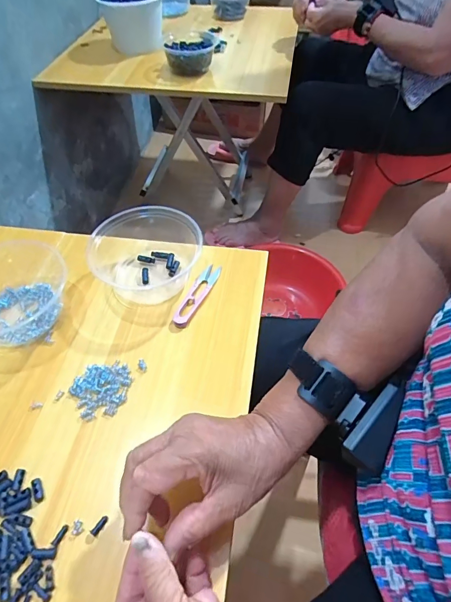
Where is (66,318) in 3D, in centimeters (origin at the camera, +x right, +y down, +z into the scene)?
(-19.4, 2.1, 46.9)

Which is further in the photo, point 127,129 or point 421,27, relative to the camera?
point 127,129

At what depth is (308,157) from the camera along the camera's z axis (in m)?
1.01

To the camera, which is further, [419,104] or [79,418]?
[419,104]

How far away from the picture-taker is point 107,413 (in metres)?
0.39

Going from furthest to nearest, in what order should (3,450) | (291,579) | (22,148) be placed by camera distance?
(22,148) > (291,579) > (3,450)

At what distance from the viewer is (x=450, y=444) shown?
0.22m

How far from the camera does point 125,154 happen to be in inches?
54.34

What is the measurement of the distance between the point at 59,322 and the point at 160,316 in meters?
0.12

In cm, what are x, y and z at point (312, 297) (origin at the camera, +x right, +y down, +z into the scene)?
(24.9, -1.0, 110.6)

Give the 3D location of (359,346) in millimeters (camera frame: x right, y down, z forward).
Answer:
(107, 36, 308)

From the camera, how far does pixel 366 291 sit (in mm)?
317

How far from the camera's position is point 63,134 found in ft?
3.32

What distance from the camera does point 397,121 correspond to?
0.94m

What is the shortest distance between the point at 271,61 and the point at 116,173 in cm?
64.5

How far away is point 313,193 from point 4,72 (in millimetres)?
967

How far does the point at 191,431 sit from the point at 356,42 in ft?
3.77

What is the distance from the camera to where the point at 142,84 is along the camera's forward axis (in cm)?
84.4

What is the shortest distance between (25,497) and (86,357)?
145mm

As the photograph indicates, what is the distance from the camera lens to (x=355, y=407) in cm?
31.6

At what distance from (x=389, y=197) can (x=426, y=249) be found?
3.060ft

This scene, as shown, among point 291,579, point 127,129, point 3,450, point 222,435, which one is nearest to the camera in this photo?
point 222,435

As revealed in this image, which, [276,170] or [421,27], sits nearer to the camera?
[421,27]
